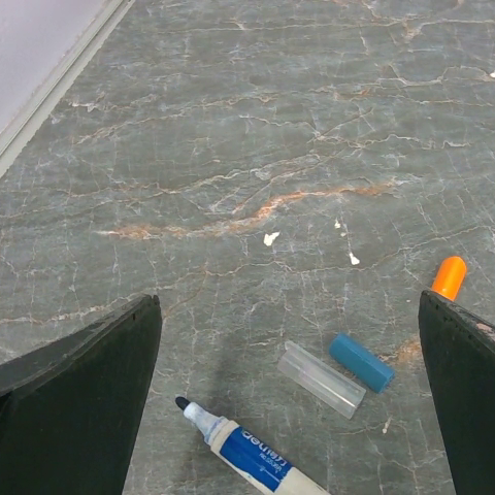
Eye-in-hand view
If a spotlight sweeping sideways lit the orange cap near [449, 276] first and then the blue cap near [360, 361], which way was it moving, right or left?
Left.
Suppose a toy car drives from the orange cap near [449, 276] straight to the photo's left side. Does it have to cross the middle of the photo?
Yes.
Taking the top-left corner as the origin, which would have the maximum y pixel coordinate, the blue cap near [360, 361] or the orange cap near [449, 276]?
The blue cap.
Which side of the photo, top or bottom, should a crop start from so that the orange cap near [449, 276] disappears before the blue cap near [360, 361]?
Top.
